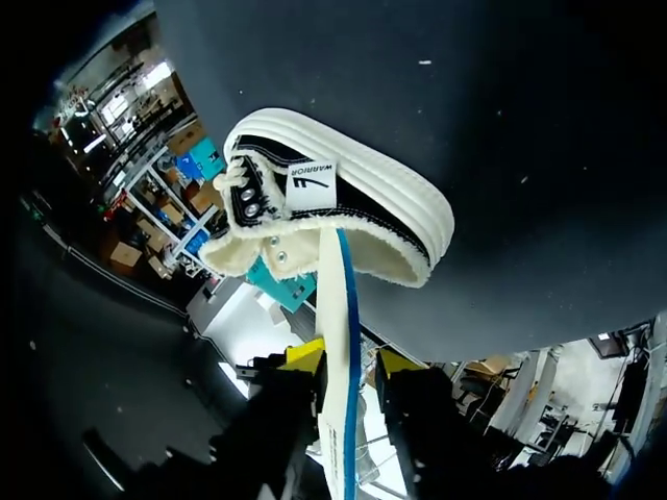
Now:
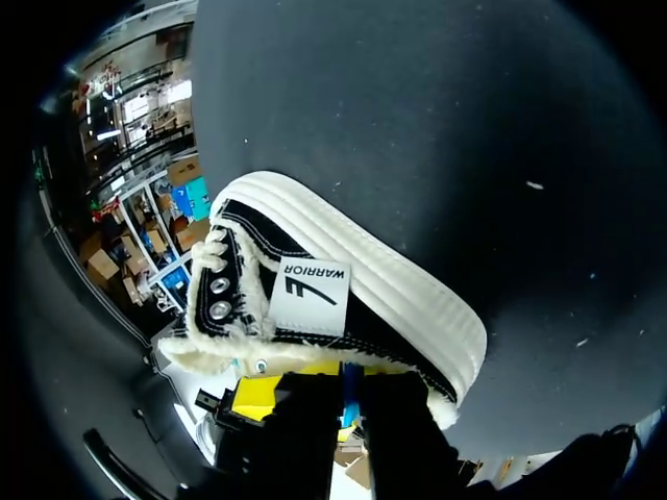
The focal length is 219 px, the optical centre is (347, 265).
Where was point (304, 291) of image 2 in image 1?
[307, 183]
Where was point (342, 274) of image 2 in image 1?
[330, 166]
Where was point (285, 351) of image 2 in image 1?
[300, 225]
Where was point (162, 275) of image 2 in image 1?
[184, 243]
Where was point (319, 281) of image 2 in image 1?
[315, 175]
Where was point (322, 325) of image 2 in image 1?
[321, 202]
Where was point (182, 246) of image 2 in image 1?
[199, 210]
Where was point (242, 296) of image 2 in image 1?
[266, 197]
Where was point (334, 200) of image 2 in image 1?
[320, 122]
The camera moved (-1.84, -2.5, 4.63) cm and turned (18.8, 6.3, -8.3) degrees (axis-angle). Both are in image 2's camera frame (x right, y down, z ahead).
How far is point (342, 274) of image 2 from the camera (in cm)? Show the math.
Match in image 1: (330, 166)
Lens distortion: too large to triangulate
Estimated depth ≈ 10.3 cm
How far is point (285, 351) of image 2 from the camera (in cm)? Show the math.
Match in image 1: (300, 225)
Lens distortion: too large to triangulate
Estimated depth ≈ 8.6 cm
